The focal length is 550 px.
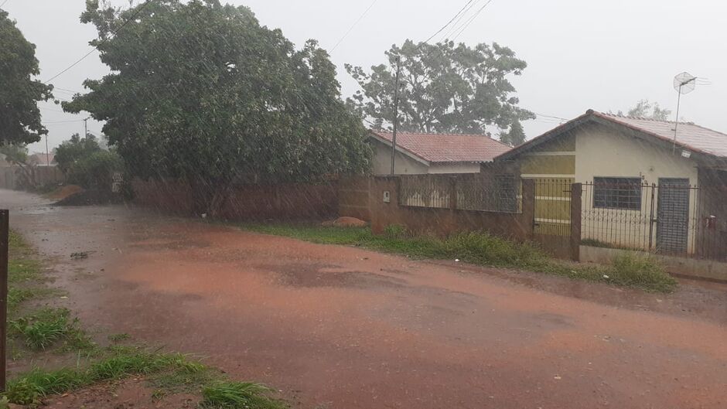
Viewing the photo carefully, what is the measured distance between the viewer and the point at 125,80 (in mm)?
19875

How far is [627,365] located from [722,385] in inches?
30.2

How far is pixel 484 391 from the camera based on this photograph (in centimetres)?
454

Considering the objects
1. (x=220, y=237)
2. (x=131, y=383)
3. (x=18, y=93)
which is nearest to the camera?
(x=131, y=383)

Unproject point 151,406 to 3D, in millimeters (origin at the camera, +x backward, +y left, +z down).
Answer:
(-3947, 1520, 1450)

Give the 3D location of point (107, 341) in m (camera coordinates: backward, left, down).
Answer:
(-5.71, 2.66, 1.42)

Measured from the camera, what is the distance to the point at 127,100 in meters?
19.2

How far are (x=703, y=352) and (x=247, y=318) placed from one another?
510 centimetres

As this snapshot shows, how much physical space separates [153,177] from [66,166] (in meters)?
16.6

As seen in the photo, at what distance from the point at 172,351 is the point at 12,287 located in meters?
4.28

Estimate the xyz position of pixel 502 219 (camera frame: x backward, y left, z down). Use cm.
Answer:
(-1195, -302, 34)

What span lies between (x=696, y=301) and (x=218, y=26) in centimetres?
1560

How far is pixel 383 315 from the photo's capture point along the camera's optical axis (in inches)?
276

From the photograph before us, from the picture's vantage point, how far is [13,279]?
28.5ft

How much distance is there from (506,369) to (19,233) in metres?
15.5

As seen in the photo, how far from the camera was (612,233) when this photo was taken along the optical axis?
13281 millimetres

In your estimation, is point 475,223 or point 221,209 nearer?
point 475,223

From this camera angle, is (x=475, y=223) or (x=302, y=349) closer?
(x=302, y=349)

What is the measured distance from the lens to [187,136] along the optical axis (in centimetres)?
1702

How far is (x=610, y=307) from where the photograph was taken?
7.86 meters

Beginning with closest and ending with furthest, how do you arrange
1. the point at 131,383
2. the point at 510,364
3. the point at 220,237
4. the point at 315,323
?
the point at 131,383, the point at 510,364, the point at 315,323, the point at 220,237

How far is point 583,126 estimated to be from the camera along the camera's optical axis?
14031mm
